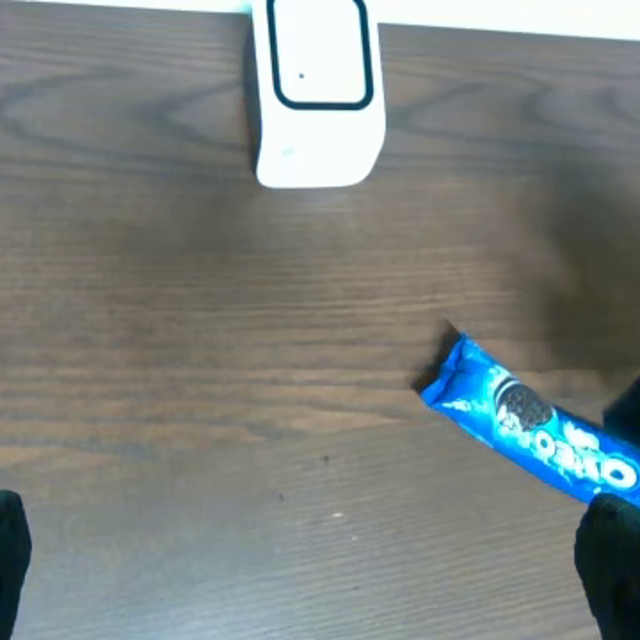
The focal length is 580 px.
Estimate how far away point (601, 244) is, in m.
0.492
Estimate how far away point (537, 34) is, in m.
0.558
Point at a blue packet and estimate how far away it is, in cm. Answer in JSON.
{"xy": [566, 452], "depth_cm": 36.3}
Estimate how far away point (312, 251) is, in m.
0.423
